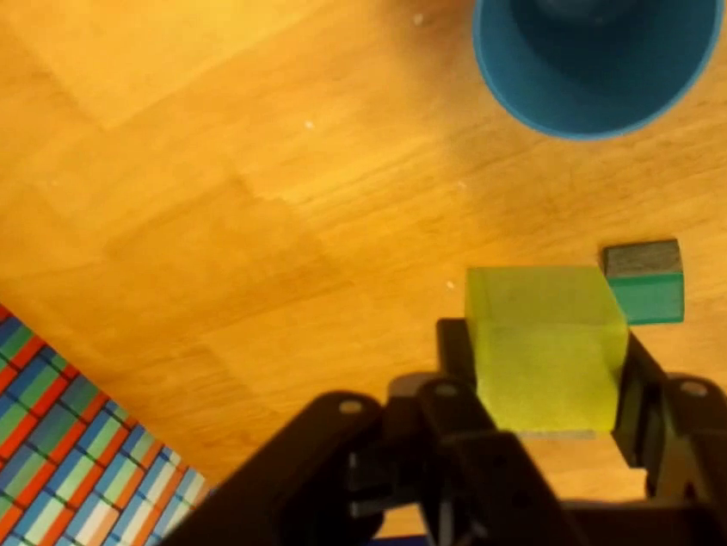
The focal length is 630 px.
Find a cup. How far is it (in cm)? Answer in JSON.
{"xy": [595, 120], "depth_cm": 22.6}
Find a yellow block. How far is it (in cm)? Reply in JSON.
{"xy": [548, 352], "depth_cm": 14.5}
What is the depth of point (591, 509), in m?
0.096
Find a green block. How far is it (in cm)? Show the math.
Position in the image: (650, 296)
Edge pixels: (640, 242), (648, 324)
Span in pixels = sqrt((648 - 640)^2 + (324 - 242)^2) = 82 px
True span ≈ 4.5 cm
Depth = focal length * true span / span in pixels = 630 * 4.5 / 82 = 34.6 cm
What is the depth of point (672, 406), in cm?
12.4
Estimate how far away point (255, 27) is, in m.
0.312
